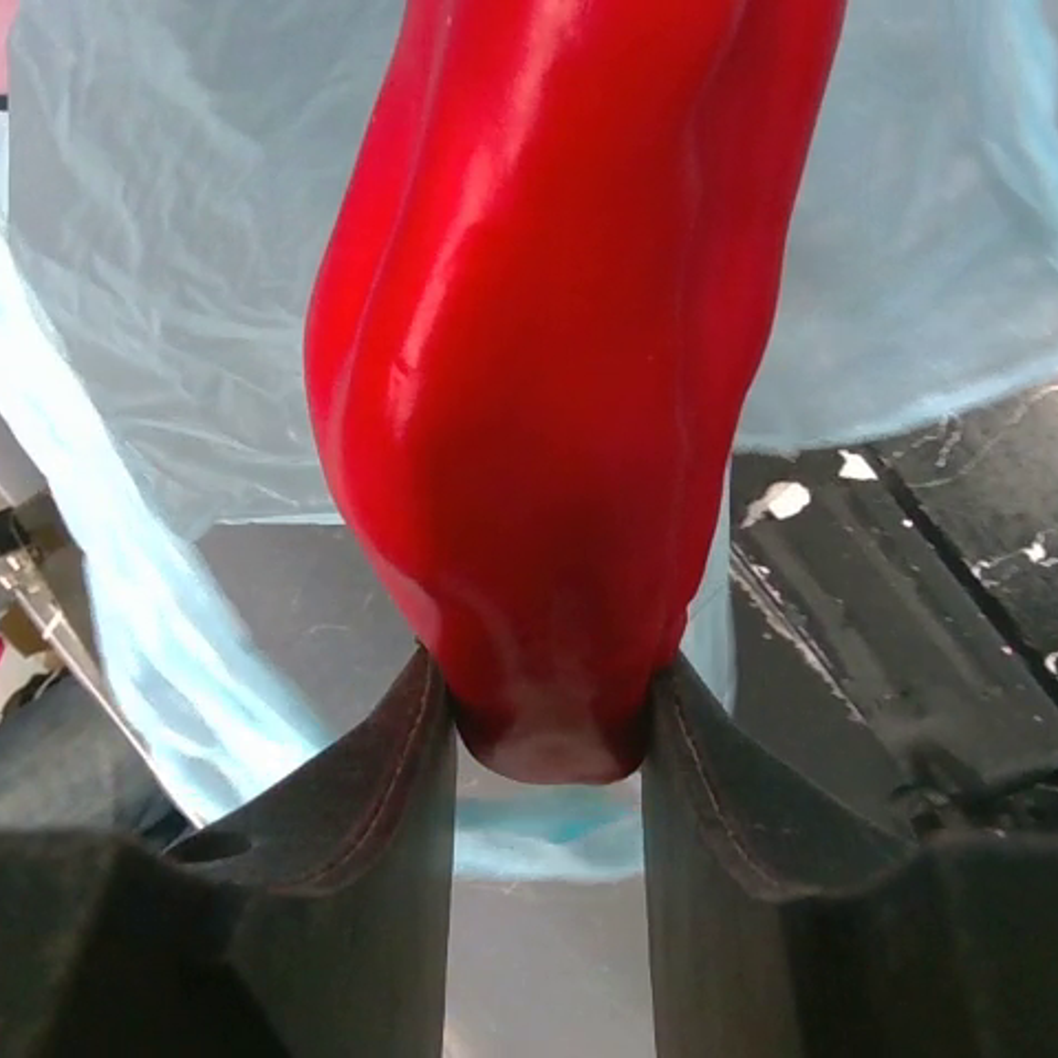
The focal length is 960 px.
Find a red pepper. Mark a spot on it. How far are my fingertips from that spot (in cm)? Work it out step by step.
Where the fingertips would meet: at (517, 652), depth ≈ 14.9 cm
Red pepper: at (543, 309), depth ≈ 8.0 cm
Ahead = object depth - fingertip depth = 8.0 - 14.9 = -6.9 cm
Right of the fingertips ≈ 0.6 cm
Down from the fingertips ≈ -3.7 cm
Distance = sqrt(ahead^2 + right^2 + down^2) = sqrt((-6.9)^2 + 0.6^2 + (-3.7)^2) = 7.9 cm
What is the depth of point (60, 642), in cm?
65.3
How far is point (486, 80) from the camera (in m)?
0.072
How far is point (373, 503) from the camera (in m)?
0.090
